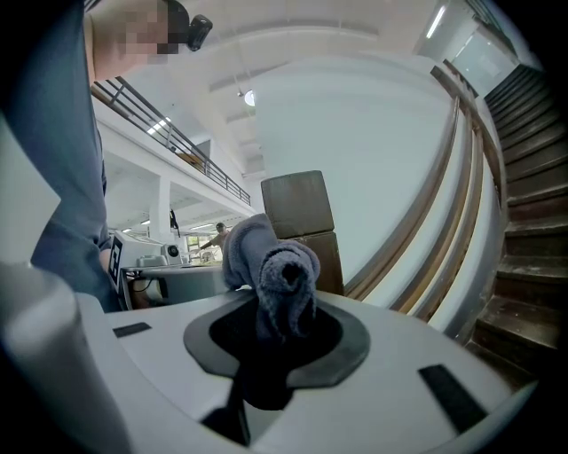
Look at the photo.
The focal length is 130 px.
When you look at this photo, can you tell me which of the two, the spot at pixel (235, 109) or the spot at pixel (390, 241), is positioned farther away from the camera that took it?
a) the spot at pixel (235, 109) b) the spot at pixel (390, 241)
a) the spot at pixel (235, 109)

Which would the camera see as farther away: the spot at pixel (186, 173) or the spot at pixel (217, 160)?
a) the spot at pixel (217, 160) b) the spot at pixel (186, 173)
a) the spot at pixel (217, 160)

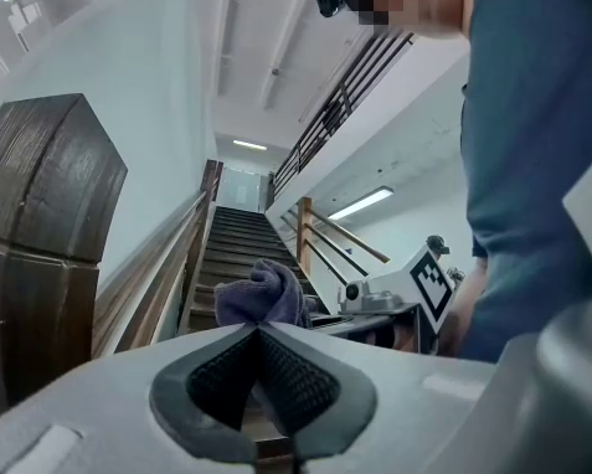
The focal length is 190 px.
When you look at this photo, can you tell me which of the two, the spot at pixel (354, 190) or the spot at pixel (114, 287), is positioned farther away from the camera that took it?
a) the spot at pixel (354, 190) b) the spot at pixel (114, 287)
a) the spot at pixel (354, 190)

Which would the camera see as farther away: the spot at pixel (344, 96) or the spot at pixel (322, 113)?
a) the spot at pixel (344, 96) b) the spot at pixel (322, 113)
b) the spot at pixel (322, 113)

